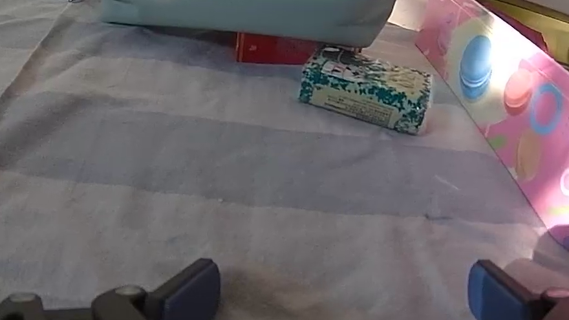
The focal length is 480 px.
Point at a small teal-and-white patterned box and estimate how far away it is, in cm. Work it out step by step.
Location: (384, 94)
Endpoints: (303, 68), (428, 107)
Apparent size = √((428 − 303)² + (107 − 68)²) = 131 px
Real size ≈ 7.4 cm
Distance = focal length × real size ÷ apparent size = 480 × 7.4 ÷ 131 = 27.1 cm
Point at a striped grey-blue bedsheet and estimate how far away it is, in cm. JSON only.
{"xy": [17, 143], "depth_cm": 18.5}
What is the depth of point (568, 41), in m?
0.489
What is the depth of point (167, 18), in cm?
30.4
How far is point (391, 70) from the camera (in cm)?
29.7
